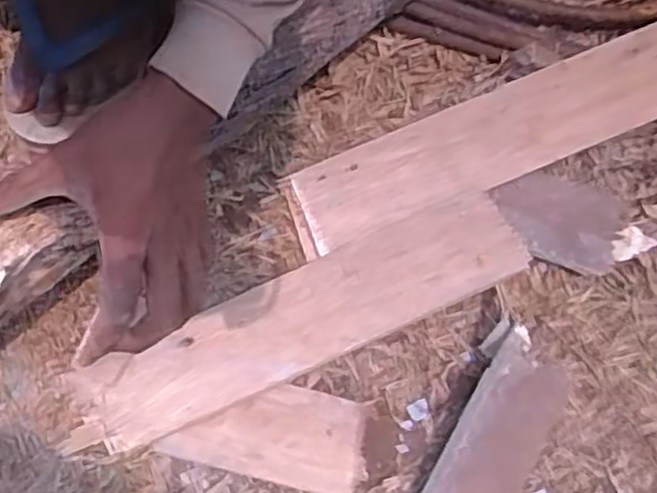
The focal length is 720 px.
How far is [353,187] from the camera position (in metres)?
0.585

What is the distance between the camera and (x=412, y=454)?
22.14 inches

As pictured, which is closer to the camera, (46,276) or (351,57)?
(46,276)

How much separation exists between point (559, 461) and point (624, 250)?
6.83 inches

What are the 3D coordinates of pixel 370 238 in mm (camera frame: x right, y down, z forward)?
(30, -6, 574)

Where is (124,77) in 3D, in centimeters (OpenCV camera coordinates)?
(-17.0, -14.0, 57.2)

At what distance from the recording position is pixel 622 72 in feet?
2.028

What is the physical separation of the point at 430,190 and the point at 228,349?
0.667 ft

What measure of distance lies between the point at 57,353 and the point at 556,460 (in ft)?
1.293

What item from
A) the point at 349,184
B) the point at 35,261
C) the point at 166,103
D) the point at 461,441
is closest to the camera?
the point at 166,103

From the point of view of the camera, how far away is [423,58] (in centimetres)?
63.1

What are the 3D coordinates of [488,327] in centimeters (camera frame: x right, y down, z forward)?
(12.3, 6.4, 59.1)

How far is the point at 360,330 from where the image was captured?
54.3 cm

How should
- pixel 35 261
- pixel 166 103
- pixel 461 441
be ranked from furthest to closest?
pixel 461 441
pixel 35 261
pixel 166 103

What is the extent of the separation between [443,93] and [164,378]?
1.096 feet

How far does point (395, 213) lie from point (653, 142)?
23.7cm

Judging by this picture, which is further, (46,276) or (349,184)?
(349,184)

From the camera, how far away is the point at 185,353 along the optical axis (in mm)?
537

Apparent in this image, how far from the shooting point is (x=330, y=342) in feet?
1.752

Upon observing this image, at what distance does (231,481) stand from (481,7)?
17.95 inches

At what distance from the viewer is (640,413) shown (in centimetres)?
58.5

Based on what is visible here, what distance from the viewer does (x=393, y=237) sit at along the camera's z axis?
57.6cm

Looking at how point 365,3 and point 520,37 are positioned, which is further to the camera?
point 520,37
